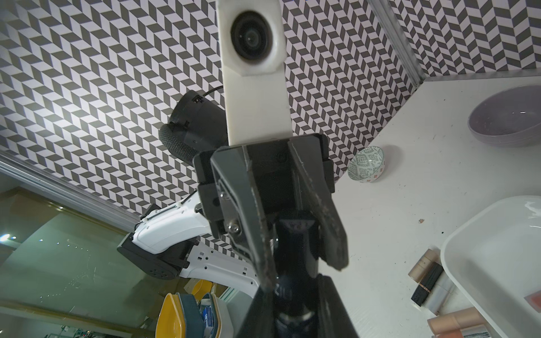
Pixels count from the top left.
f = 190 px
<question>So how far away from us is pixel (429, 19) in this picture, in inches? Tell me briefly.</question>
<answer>The distance from the camera to pixel (429, 19) is 19.9 inches.</answer>
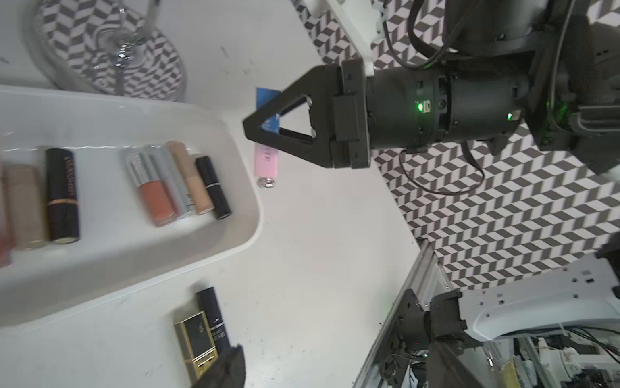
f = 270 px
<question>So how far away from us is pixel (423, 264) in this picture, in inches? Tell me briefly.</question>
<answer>The distance from the camera to pixel (423, 264) is 27.5 inches.</answer>
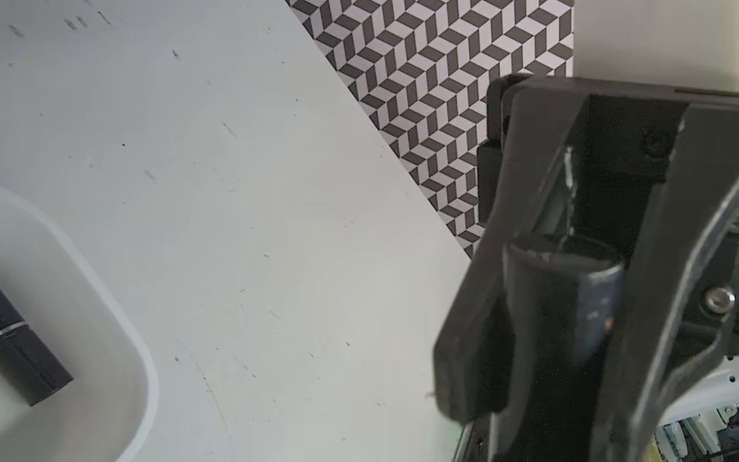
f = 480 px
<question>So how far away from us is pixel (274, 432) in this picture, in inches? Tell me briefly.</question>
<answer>The distance from the camera to pixel (274, 432) is 16.6 inches.</answer>
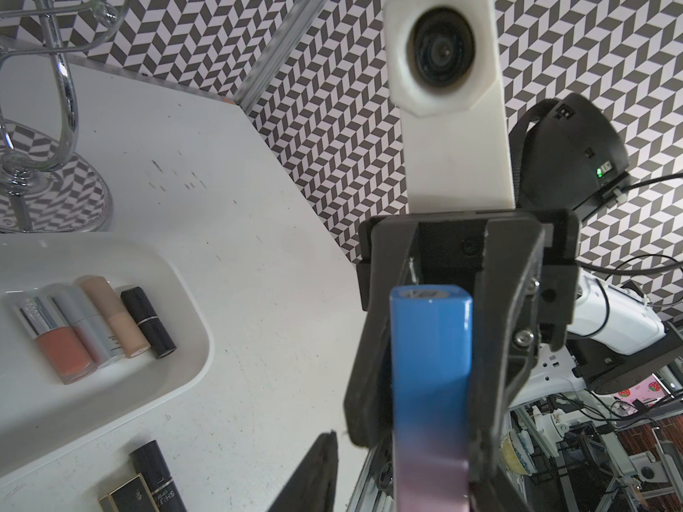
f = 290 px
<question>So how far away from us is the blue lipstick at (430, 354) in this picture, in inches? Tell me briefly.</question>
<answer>The distance from the camera to the blue lipstick at (430, 354) is 3.0 inches.</answer>
